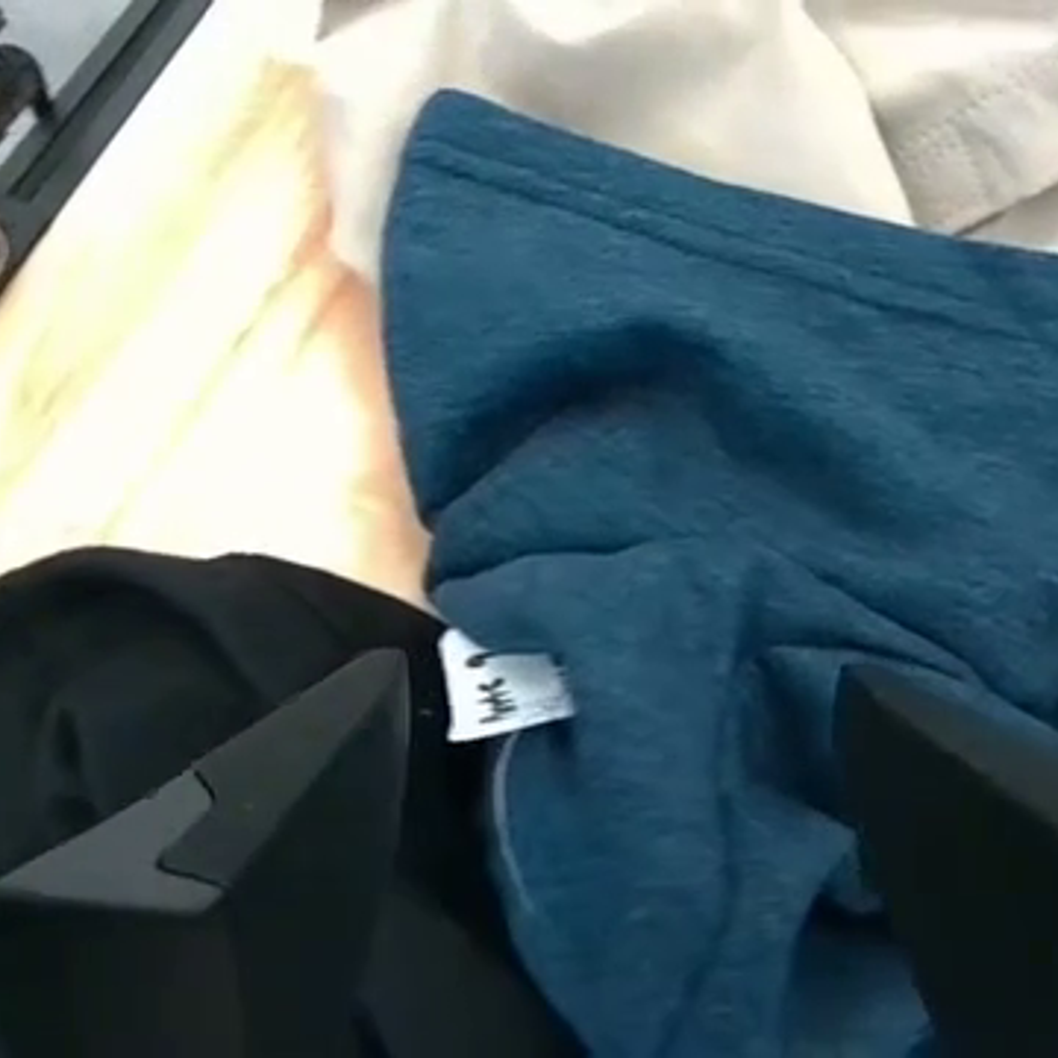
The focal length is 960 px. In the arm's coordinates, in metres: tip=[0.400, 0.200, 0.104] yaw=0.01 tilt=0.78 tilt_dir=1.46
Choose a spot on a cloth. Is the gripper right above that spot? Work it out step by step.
Cloth: at (774, 427)
Going straight down, the gripper lands at: (581, 754)
Error right in the picture: about 0.039 m
Error up in the picture: about 0.062 m
Picture right, in the arm's axes = (cos(yaw), sin(yaw)) = (cos(0.01), sin(0.01)) = (1.000, 0.010)
Picture up, in the arm's axes = (-sin(yaw), cos(yaw)) = (-0.010, 1.000)
Move = error right * picture right + error up * picture up = 0.039 * (1.000, 0.010) + 0.062 * (-0.010, 1.000) = (0.038, 0.062) m
Goal = tip + move = (0.400, 0.200) + (0.038, 0.062) = (0.438, 0.262) m
Length of the move = sqrt(0.038^2 + 0.062^2) = 0.073 m
Lined up (within 0.02 m)? 0.073 >= 0.02, so no
